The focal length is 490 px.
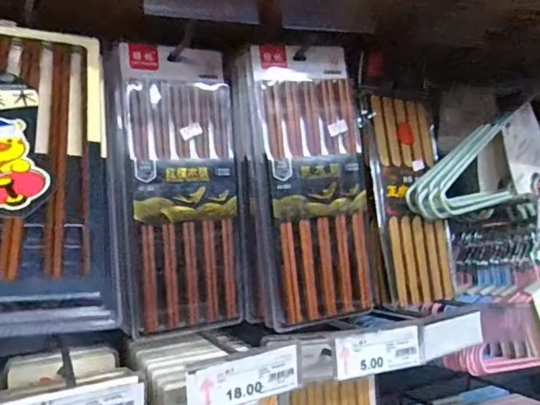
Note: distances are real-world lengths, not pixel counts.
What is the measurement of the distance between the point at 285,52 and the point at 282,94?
0.049m

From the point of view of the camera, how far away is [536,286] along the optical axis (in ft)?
2.045

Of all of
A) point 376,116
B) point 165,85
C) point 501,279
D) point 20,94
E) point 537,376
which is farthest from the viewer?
point 537,376

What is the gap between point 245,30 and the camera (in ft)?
1.786

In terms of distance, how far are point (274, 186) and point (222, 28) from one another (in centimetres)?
19.5

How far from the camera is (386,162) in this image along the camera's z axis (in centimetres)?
58.9

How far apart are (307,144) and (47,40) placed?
259mm

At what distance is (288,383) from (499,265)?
0.427 metres

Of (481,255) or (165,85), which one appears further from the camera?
(481,255)

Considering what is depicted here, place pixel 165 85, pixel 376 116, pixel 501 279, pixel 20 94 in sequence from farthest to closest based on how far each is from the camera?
pixel 501 279
pixel 376 116
pixel 165 85
pixel 20 94

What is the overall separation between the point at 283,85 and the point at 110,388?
1.066 feet

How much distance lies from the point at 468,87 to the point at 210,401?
62.0 centimetres

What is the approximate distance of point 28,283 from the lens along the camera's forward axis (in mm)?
269

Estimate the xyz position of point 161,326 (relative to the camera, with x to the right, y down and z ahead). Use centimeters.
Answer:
(-11.0, 12.6, 49.6)

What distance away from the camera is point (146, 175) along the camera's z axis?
0.483 m

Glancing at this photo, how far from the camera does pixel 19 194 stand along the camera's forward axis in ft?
0.981

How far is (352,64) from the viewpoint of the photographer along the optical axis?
1.948 ft

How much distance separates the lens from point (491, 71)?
0.742 m

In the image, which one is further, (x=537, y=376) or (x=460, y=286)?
(x=537, y=376)

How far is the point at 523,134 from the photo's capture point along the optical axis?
2.284 ft

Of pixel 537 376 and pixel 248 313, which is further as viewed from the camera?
pixel 537 376

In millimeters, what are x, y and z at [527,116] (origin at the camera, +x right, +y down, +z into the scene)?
(372, -124, 706)

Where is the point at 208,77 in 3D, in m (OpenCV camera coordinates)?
(-0.067, -0.136, 0.531)
